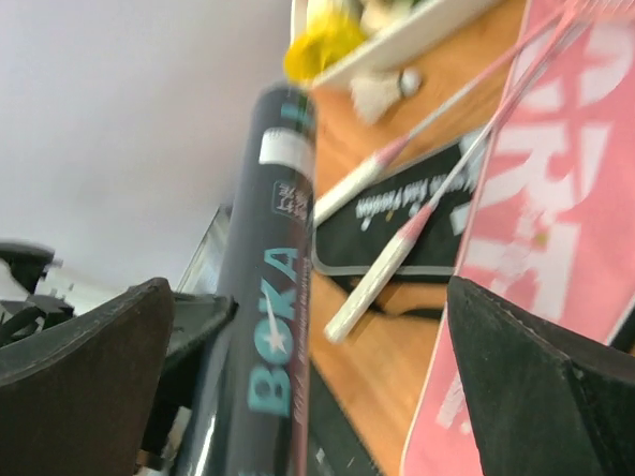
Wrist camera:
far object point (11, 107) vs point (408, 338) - Point (11, 107).
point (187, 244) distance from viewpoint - 94.2cm.
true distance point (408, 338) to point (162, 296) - 42.6cm.
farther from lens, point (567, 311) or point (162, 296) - Point (567, 311).
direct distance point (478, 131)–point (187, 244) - 64.1cm.
